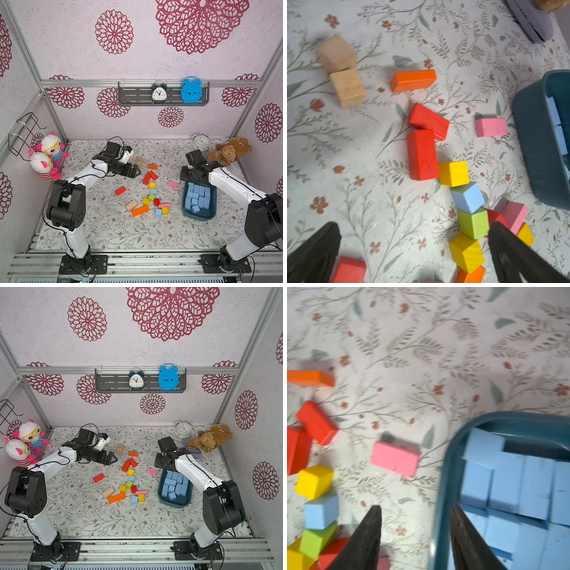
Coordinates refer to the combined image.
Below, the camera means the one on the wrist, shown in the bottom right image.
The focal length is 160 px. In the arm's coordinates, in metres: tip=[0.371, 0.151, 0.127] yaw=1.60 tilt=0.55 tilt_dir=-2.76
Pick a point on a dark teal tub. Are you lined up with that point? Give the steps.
Dark teal tub: pixel (443, 483)
Where the gripper would land: (434, 472)
Gap right in the picture ≈ 0.014 m
Gap up in the picture ≈ 0.007 m (measured in the arm's xy plane; from this camera angle, the point appears below the landing spot)
Picture right, in the arm's axes = (cos(yaw), sin(yaw)) = (cos(1.60), sin(1.60)) = (-0.029, 1.000)
Picture up, in the arm's axes = (-sin(yaw), cos(yaw)) = (-1.000, -0.029)
Move = gap right × picture right + gap up × picture up = 0.014 × (-0.029, 1.000) + 0.007 × (-1.000, -0.029) = (-0.007, 0.014) m
Target = tip + move = (0.371, 0.151) + (-0.007, 0.014) = (0.364, 0.165) m
Distance to move = √((-0.007)² + 0.014²) = 0.016 m
Lined up (within 0.02 m)? 0.016 < 0.02, so yes
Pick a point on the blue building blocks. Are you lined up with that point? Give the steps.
Blue building blocks: pixel (529, 483)
Where the gripper would land: (434, 472)
Gap right in the picture ≈ 0.101 m
Gap up in the picture ≈ -0.001 m
Picture right, in the arm's axes = (cos(yaw), sin(yaw)) = (cos(1.60), sin(1.60)) = (-0.029, 1.000)
Picture up, in the arm's axes = (-sin(yaw), cos(yaw)) = (-1.000, -0.029)
Move = gap right × picture right + gap up × picture up = 0.101 × (-0.029, 1.000) + (-0.001) × (-1.000, -0.029) = (-0.002, 0.101) m
Target = tip + move = (0.371, 0.151) + (-0.002, 0.101) = (0.369, 0.252) m
Distance to move = √((-0.002)² + 0.101²) = 0.101 m
Lined up (within 0.02 m)? 0.101 ≥ 0.02, so no
